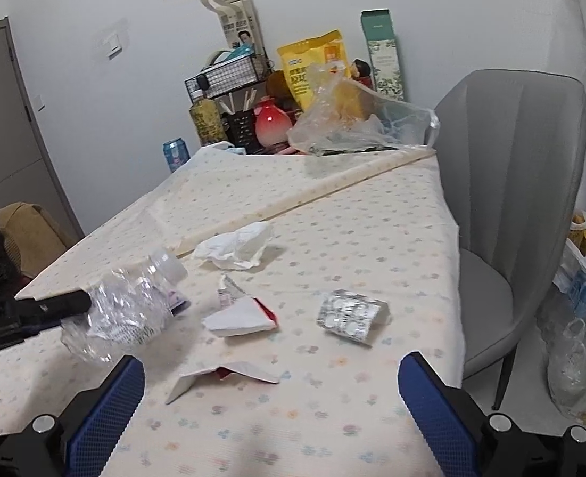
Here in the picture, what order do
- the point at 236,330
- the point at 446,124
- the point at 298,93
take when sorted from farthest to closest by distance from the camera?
the point at 298,93, the point at 446,124, the point at 236,330

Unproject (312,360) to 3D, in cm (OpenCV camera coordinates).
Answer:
(1.5, 8.4, 21.8)

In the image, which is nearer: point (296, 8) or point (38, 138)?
point (296, 8)

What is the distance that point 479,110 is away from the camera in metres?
0.66

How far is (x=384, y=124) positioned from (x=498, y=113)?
1.053 feet

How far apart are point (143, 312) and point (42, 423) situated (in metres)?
0.17

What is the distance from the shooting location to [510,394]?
0.78 meters

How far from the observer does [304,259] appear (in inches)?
13.31

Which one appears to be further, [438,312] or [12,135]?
[12,135]

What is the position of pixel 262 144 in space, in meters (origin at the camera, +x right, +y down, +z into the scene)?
(-0.082, -0.263, 0.888)

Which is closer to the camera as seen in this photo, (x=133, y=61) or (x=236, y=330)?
(x=236, y=330)

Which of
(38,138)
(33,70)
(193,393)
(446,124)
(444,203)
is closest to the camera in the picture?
(193,393)

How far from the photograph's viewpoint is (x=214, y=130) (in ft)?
3.07

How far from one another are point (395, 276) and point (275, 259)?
0.438 ft

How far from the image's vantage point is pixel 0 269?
582 millimetres

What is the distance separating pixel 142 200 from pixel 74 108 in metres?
1.11

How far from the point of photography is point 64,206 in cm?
168.6

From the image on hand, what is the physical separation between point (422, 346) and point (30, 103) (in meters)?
2.24

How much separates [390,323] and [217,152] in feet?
1.78

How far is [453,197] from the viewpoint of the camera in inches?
30.30

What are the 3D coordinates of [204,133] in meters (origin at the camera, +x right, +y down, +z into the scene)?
(-0.263, -0.322, 0.936)

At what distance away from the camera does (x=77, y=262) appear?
1.685ft

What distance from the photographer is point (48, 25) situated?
3.584ft
